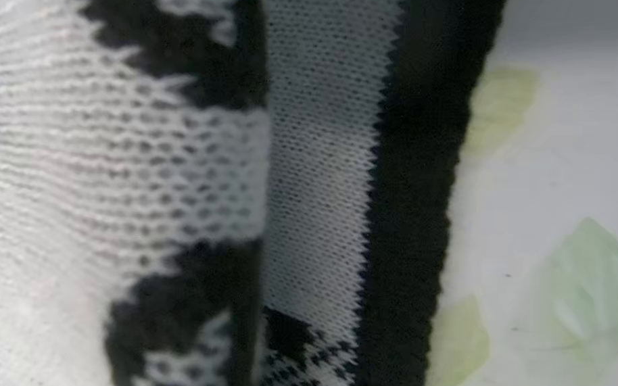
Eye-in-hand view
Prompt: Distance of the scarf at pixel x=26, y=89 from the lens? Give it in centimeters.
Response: Approx. 7.2 centimeters

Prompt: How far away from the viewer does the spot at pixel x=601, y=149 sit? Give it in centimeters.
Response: Approx. 17.1 centimeters

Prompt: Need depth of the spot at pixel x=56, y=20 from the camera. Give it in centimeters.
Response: Approx. 6.3 centimeters

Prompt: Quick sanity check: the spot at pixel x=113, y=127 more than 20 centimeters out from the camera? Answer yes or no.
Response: No

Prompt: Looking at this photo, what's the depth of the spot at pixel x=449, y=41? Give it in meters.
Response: Approx. 0.160 meters

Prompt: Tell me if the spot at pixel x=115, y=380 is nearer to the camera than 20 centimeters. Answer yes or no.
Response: Yes

